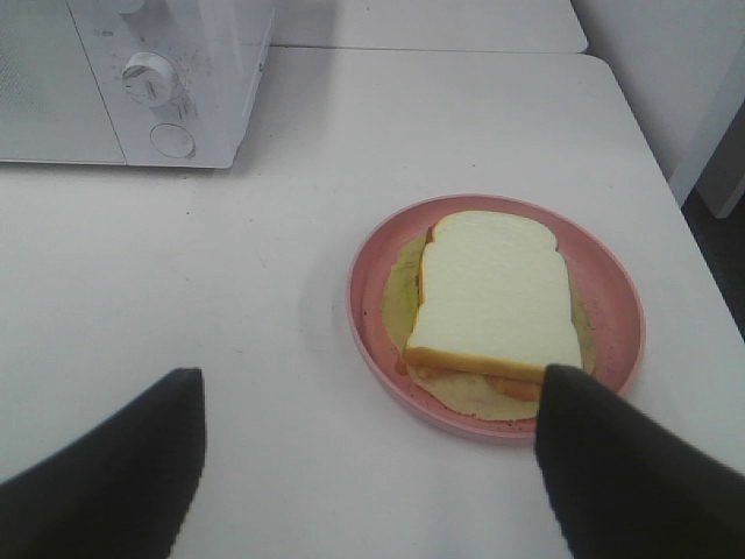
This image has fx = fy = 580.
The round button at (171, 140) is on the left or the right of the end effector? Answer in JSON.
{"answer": "left"}
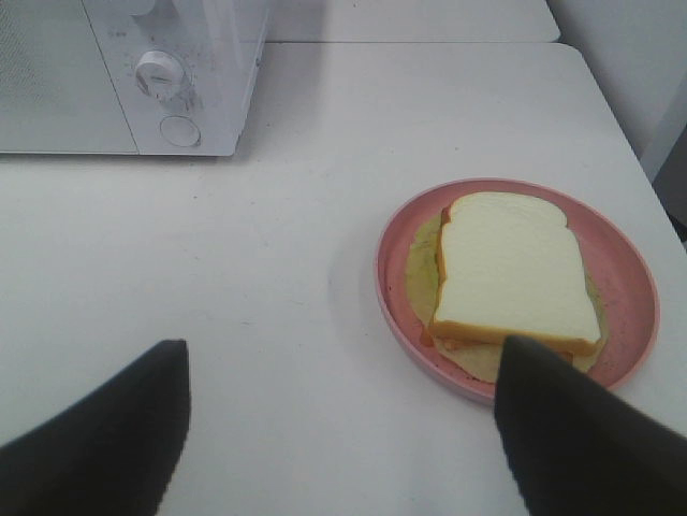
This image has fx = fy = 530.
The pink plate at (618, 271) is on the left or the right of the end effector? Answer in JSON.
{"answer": "right"}
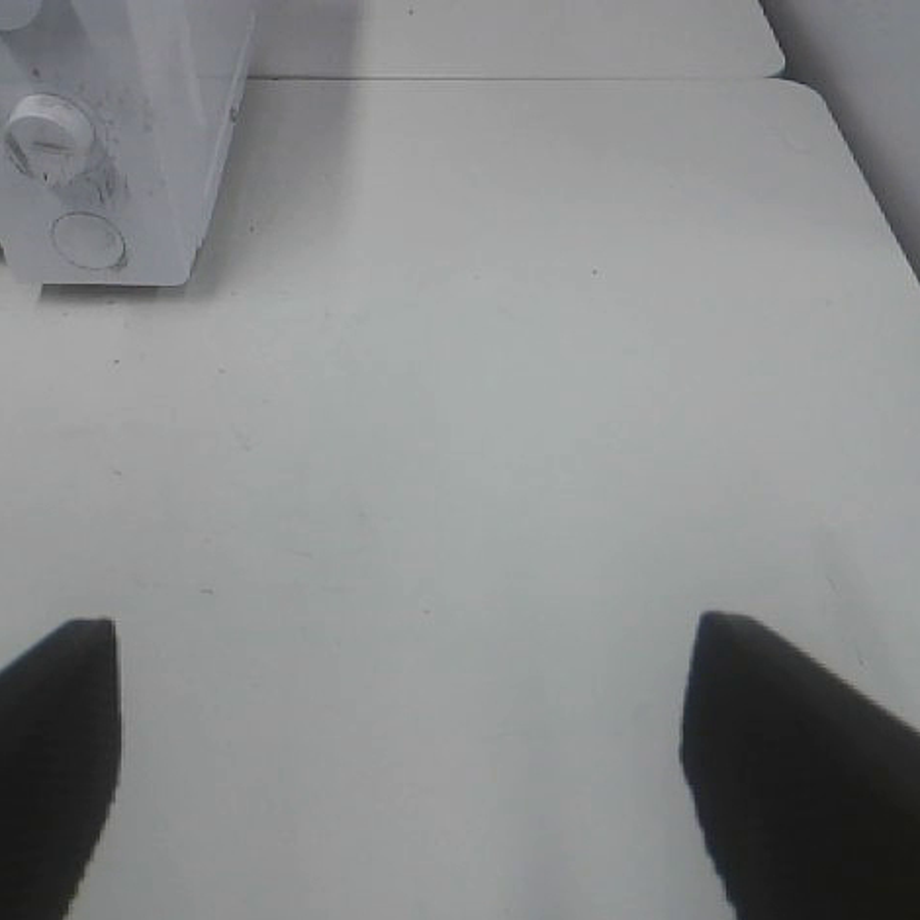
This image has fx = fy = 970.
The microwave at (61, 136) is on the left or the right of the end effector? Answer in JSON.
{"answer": "left"}
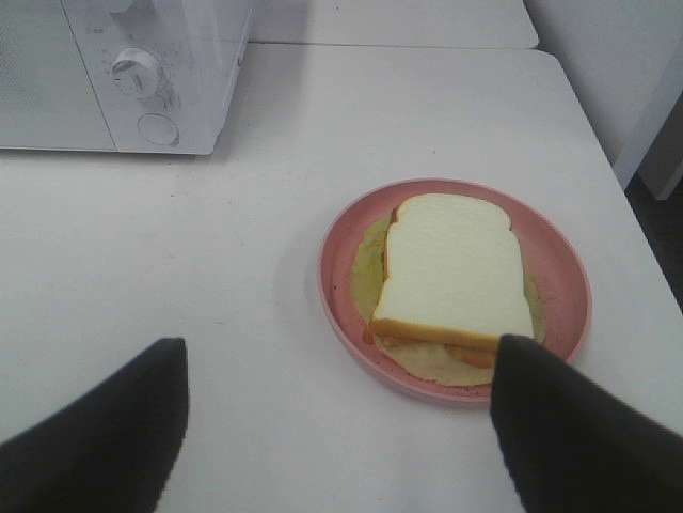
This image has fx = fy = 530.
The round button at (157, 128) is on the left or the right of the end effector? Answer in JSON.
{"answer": "left"}
